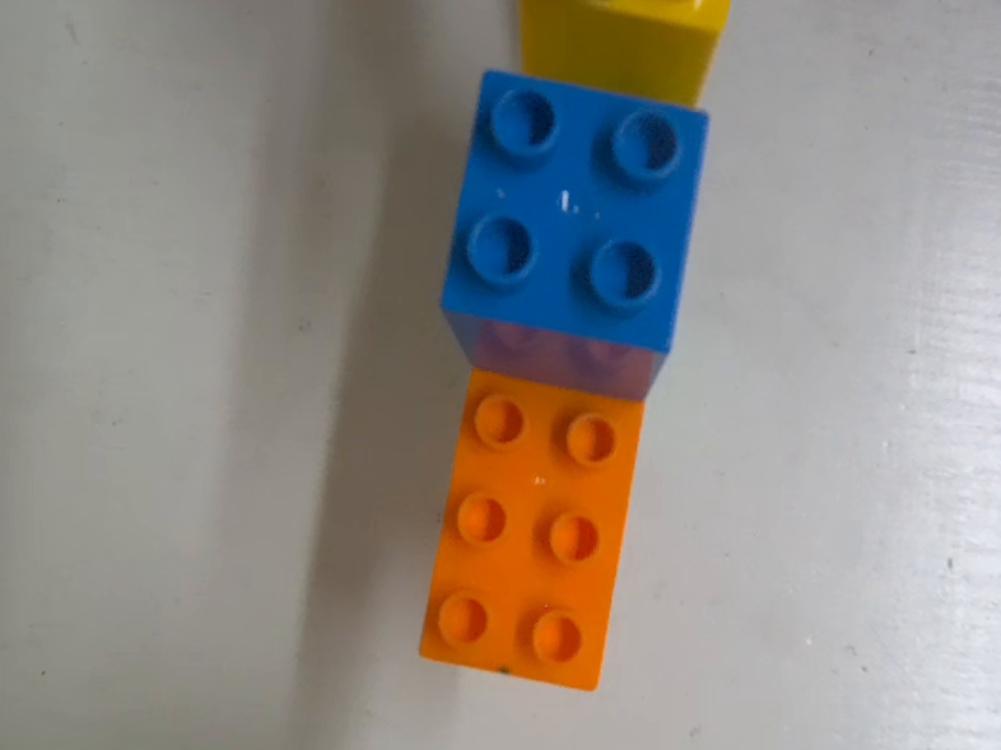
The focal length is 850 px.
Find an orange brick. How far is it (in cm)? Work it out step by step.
Pixel: (546, 445)
Endpoints: (445, 514), (620, 546)
Size in pixels = sqrt((620 - 445)**2 + (546 - 514)**2) = 178 px
Actual size ~ 3.1 cm
Distance = focal length * actual size / size in pixels = 850 * 3.1 / 178 = 14.8 cm
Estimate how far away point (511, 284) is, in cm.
11.9
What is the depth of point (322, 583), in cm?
20.4
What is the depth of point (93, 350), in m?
0.208
